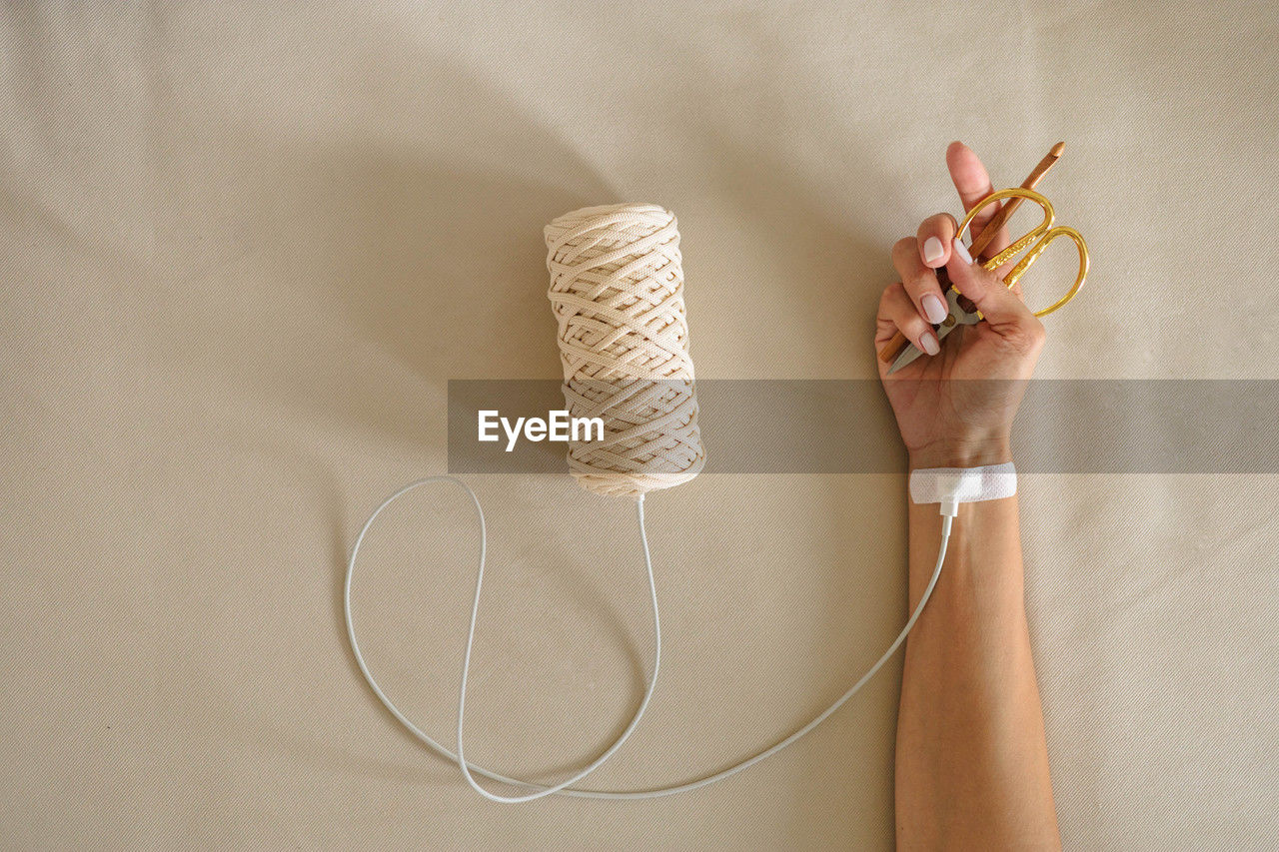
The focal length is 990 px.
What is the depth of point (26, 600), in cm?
54.7
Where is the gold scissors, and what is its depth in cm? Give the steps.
Location: (1001, 259)
Edges: (889, 372), (1053, 220)
Apparent size = √((1053 - 889)² + (372 - 220)²) = 224 px
Physical size ≈ 11.5 cm
Depth = focal length × physical size / apparent size = 990 × 11.5 / 224 = 50.8 cm
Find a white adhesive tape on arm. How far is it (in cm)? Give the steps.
Location: (963, 483)
Edges: (911, 487), (1015, 479)
Apparent size = √((1015 - 911)² + (487 - 479)²) = 104 px
Physical size ≈ 5.7 cm
Depth = focal length × physical size / apparent size = 990 × 5.7 / 104 = 54.3 cm
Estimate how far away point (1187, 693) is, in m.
0.550
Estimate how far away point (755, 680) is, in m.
0.547
